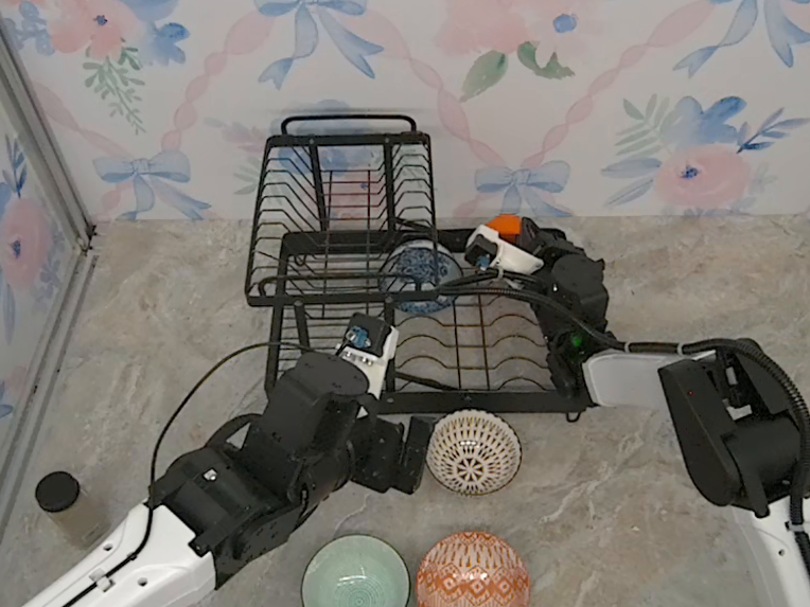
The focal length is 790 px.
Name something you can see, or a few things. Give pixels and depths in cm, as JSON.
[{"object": "pale green bowl", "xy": [352, 589], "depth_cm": 86.6}, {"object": "red white patterned bowl", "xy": [473, 589], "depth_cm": 85.7}]
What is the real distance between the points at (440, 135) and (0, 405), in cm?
69.8
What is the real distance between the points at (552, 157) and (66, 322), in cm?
75.0
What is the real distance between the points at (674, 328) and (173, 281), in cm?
72.7
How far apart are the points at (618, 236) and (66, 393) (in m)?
0.832
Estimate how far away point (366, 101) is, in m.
1.095
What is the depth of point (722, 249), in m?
1.218
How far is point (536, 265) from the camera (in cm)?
98.0
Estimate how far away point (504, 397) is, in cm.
100.1
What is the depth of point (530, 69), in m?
1.060
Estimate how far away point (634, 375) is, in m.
0.788
